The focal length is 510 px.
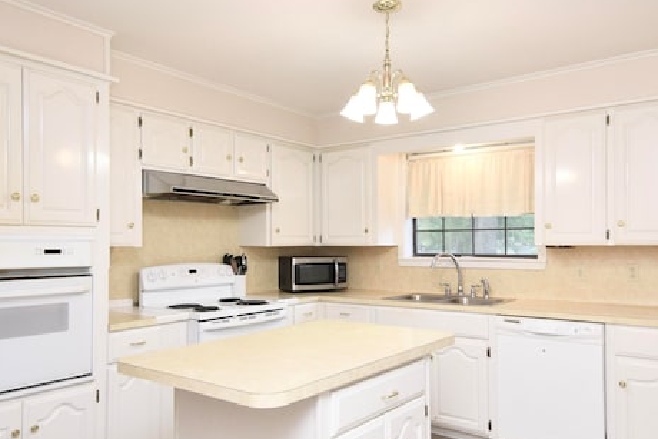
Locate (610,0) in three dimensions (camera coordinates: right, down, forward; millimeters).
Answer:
(1351, -1048, 2413)

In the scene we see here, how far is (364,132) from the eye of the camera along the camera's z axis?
14.3 feet

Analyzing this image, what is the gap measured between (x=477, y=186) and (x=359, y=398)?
2.61 meters

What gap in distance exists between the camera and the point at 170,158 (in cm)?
346

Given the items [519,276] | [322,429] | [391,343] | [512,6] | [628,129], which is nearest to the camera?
[322,429]

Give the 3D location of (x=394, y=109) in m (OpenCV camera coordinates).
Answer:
(0.28, -0.47, 2.20)

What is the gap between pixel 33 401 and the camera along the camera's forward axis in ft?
8.07

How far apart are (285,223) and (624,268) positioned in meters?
2.56

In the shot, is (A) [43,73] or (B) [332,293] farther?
(B) [332,293]

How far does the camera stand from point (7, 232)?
8.05 feet

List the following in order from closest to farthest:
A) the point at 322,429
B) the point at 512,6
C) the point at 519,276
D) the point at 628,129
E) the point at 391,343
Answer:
the point at 322,429 → the point at 391,343 → the point at 512,6 → the point at 628,129 → the point at 519,276

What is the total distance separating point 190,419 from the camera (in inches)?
75.6

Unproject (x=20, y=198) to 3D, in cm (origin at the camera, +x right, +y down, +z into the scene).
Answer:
(-144, -9, 250)

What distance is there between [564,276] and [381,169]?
65.9 inches

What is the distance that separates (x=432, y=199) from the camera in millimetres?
4199

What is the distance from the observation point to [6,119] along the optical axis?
2484mm

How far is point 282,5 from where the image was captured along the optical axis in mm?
2557

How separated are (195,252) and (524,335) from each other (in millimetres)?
2453

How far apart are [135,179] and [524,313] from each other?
2.54 meters

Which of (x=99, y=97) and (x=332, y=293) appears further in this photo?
(x=332, y=293)

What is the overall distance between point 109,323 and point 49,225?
1.99ft

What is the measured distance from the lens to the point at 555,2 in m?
2.44
